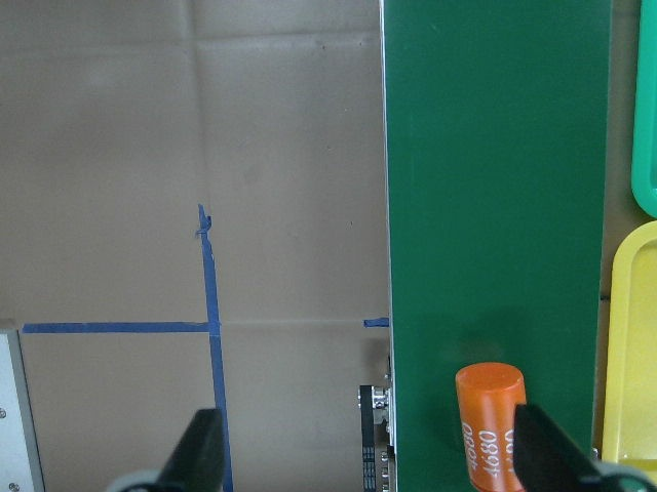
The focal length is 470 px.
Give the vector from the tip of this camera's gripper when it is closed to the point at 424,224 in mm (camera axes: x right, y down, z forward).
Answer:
(53, -73, 176)

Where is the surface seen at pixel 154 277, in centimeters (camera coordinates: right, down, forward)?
(-16.4, 3.1, 43.3)

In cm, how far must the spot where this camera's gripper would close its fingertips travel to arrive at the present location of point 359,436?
31.2

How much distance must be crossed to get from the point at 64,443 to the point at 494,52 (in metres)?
0.520

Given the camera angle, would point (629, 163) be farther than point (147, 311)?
No

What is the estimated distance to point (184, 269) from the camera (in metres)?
0.430

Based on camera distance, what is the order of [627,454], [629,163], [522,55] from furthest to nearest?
[627,454]
[629,163]
[522,55]

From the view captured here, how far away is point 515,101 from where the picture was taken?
0.318 meters

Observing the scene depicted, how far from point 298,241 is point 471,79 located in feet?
0.632

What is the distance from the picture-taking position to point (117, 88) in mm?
406

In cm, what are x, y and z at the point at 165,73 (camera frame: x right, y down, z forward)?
(-14.3, -14.4, 40.1)

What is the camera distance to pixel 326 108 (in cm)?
39.6

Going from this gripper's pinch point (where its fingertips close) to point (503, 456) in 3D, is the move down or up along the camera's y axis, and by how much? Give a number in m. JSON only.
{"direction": "down", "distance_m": 0.075}

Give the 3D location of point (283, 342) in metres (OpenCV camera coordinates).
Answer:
(-0.047, 0.092, 0.435)

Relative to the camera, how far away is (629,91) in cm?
37.5

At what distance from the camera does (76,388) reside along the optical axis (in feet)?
1.501

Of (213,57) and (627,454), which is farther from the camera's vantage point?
(627,454)

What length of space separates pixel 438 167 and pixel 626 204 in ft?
0.601

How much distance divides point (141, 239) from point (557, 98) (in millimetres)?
354

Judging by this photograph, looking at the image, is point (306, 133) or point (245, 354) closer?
point (306, 133)

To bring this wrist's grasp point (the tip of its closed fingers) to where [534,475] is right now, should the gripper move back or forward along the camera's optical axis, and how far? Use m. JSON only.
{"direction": "back", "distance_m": 0.028}

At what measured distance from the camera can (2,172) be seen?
426 mm

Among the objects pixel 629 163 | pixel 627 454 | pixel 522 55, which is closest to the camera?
pixel 522 55

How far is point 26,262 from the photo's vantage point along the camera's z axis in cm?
43.9

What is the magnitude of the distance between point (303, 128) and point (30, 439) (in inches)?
16.03

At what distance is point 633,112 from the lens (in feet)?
1.236

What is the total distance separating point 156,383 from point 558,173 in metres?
0.392
